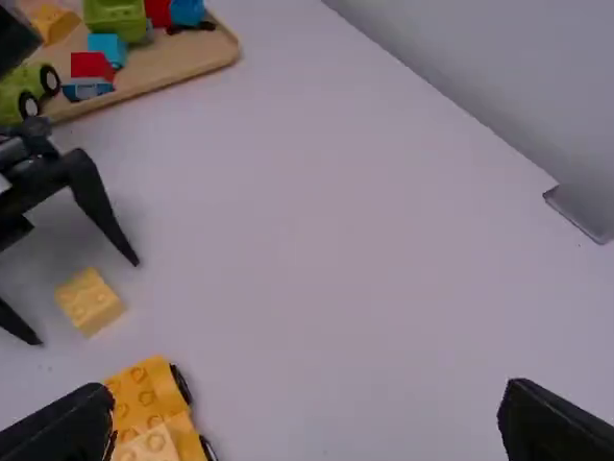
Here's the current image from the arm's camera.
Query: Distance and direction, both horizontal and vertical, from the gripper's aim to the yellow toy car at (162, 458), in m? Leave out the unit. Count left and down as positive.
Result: (0.075, 0.114)
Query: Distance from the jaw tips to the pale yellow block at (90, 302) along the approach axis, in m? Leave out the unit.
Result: 0.166
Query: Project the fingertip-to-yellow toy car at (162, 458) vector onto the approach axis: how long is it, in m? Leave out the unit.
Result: 0.073
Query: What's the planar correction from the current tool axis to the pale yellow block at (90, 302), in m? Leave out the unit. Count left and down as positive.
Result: (0.150, 0.079)
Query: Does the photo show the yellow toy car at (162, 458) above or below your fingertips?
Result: below
